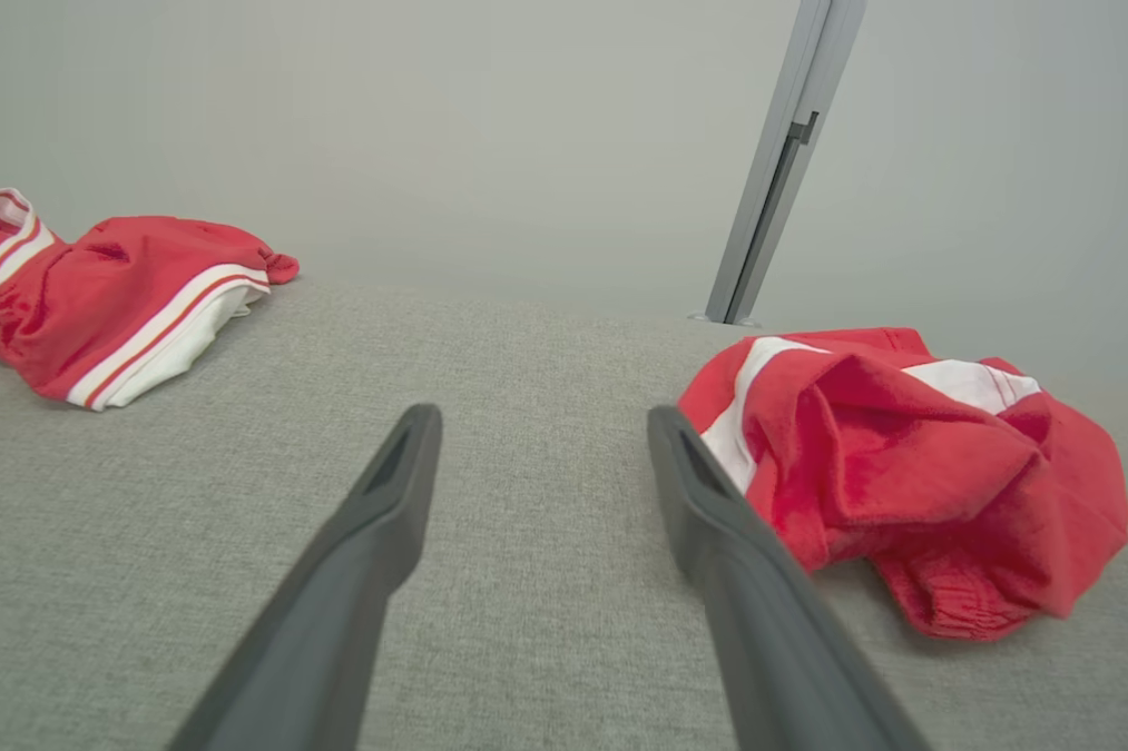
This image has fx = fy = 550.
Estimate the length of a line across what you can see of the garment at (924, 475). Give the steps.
Physical size ≈ 18.1 cm
Endpoints: (710, 361), (1101, 570)
Size in the image = √((1101 - 710)² + (570 - 361)²) = 443 px
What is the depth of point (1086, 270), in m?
0.687
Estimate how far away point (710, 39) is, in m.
0.568
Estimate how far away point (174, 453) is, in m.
0.236
